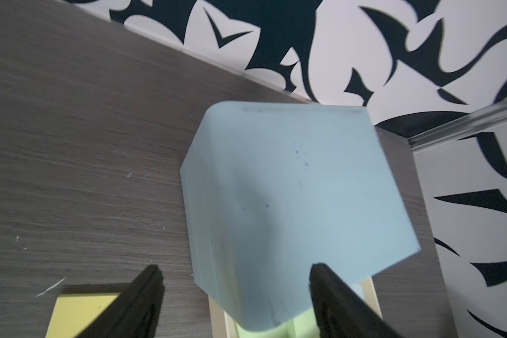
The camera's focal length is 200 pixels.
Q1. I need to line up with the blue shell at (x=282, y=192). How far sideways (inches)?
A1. 1.3 in to the right.

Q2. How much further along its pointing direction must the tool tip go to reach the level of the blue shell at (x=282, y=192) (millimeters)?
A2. 48 mm along the approach axis.

